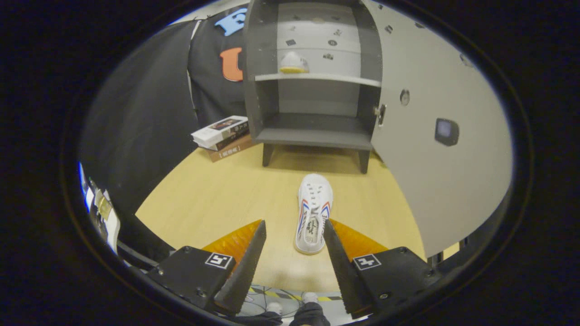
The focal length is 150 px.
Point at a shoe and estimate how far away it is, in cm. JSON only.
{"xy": [313, 213], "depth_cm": 29.6}
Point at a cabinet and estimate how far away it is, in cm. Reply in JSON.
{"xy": [312, 90], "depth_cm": 54.7}
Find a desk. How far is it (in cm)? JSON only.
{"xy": [213, 199], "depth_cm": 36.6}
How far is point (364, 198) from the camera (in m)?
0.364
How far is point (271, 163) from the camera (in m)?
0.498
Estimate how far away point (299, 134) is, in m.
0.411
